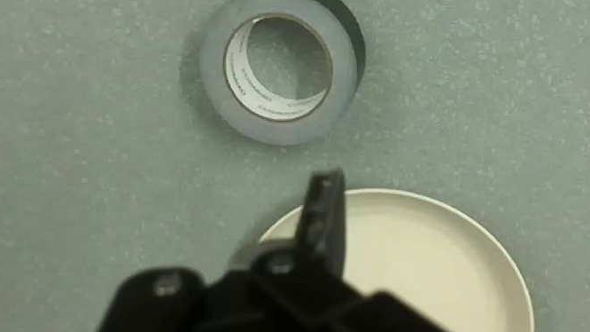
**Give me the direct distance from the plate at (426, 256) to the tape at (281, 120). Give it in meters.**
0.177 m.

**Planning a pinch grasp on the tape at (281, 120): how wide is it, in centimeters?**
12.6 cm.

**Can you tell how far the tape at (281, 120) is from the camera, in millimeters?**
487 mm.

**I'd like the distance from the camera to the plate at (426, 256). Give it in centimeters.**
55.7 cm.

